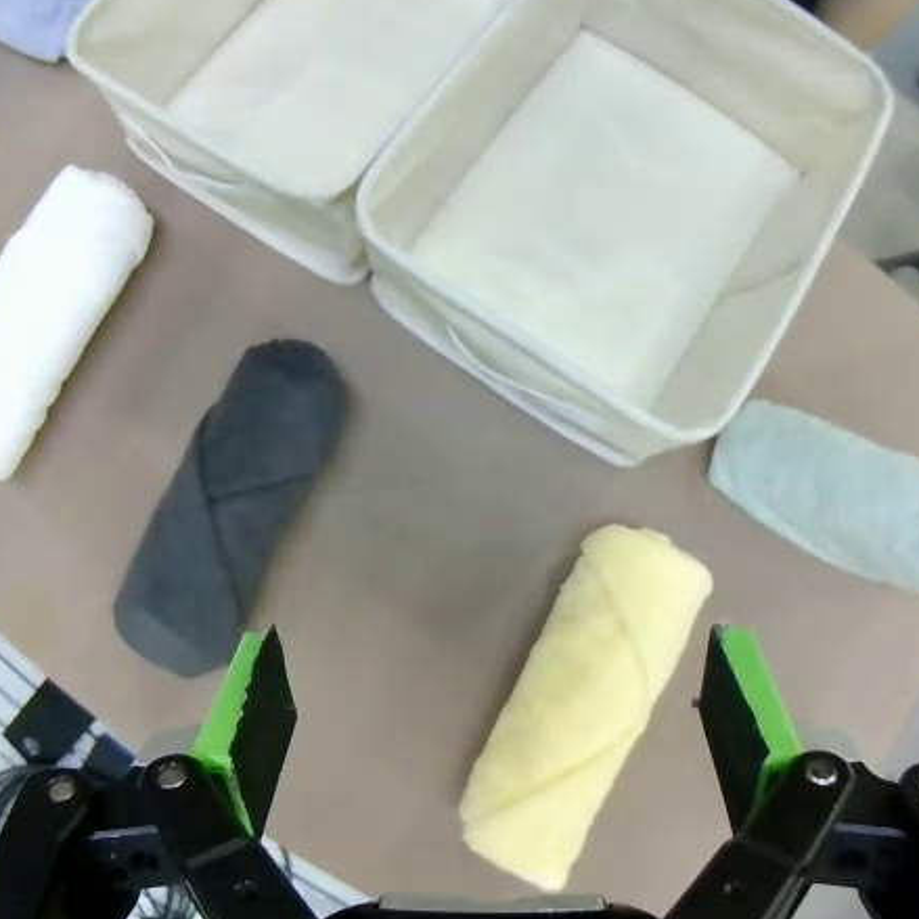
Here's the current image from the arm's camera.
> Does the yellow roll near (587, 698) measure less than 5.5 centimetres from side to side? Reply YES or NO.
NO
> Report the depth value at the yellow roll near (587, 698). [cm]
approximately 41.7 centimetres
